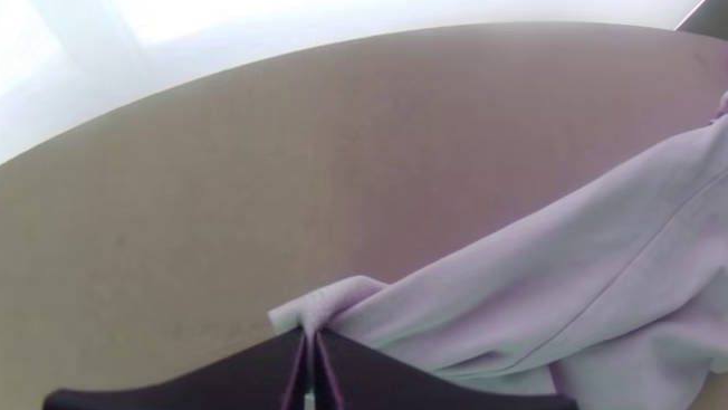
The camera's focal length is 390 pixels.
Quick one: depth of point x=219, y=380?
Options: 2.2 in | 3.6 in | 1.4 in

2.2 in

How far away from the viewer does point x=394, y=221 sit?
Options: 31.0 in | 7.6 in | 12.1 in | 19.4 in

7.6 in

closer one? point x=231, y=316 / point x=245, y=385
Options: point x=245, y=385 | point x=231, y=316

point x=245, y=385

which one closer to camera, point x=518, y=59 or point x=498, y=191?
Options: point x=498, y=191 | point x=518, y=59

point x=498, y=191

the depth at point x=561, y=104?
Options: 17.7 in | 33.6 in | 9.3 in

9.3 in

